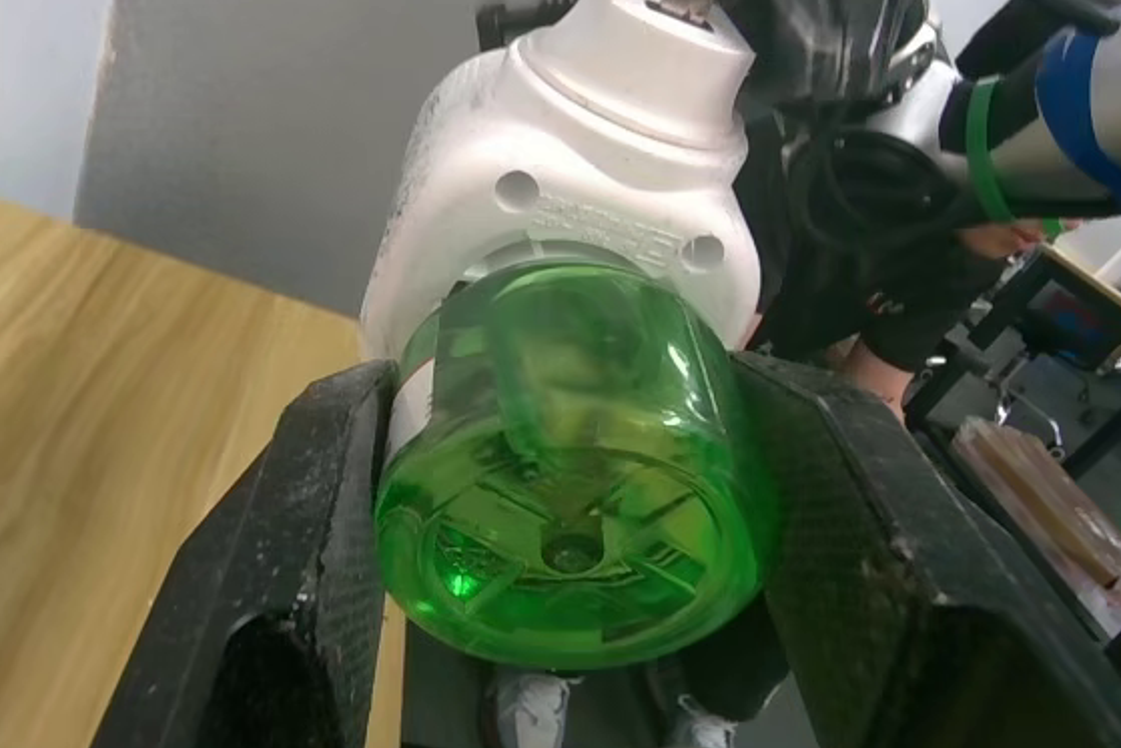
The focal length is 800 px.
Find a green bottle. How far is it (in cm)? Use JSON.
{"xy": [570, 486], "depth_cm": 7.6}
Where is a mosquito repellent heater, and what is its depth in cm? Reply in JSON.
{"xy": [556, 185], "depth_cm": 9.8}
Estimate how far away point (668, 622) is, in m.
0.084
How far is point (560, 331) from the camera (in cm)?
8.3
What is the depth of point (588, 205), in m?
0.100
